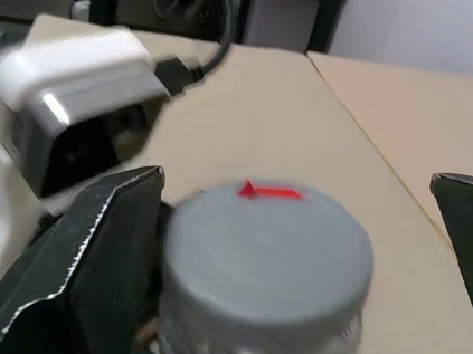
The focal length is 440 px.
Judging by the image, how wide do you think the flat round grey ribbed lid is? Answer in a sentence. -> The real-world width of the flat round grey ribbed lid is close to 1.6 inches.
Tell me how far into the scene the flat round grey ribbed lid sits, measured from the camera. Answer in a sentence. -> The depth of the flat round grey ribbed lid is 3.5 inches.
